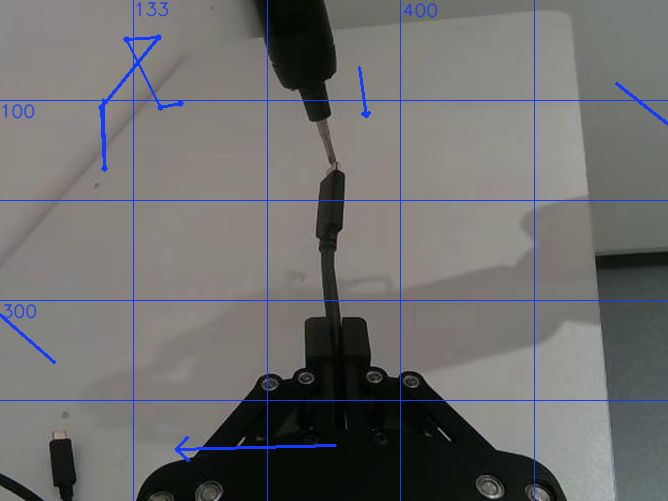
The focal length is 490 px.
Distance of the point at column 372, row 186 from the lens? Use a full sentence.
Relative to the camera, the point at column 372, row 186 sits at a depth of 39.6 centimeters.
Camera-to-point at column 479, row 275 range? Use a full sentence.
The estimated depth of the point at column 479, row 275 from the camera is 30.7 centimeters.
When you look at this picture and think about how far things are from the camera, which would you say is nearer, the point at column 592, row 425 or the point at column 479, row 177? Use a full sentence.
The point at column 592, row 425 and the point at column 479, row 177 differ in depth, and the closer of them is the point at column 592, row 425.
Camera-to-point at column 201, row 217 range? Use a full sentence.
The camera depth at the point at column 201, row 217 is 40.7 centimeters.
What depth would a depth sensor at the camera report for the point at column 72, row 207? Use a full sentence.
The point at column 72, row 207 appears at a camera distance of 43.7 centimeters.
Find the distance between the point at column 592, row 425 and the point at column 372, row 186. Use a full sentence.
The real-world distance between the point at column 592, row 425 and the point at column 372, row 186 is approximately 23.4 centimeters.
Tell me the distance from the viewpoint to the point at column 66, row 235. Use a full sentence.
Along the camera's viewing axis, the point at column 66, row 235 is 40.5 centimeters out.
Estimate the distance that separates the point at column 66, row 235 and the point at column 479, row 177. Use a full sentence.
A straight line from the point at column 66, row 235 to the point at column 479, row 177 would be 34.5 centimeters long.
